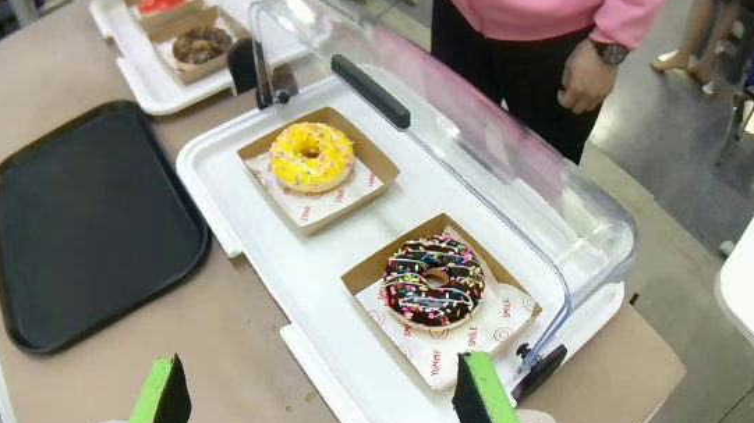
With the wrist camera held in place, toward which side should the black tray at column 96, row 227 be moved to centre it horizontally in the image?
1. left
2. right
2
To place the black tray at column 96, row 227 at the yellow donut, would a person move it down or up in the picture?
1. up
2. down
1
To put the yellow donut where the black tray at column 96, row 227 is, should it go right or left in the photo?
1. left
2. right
1
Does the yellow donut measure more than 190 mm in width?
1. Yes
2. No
2
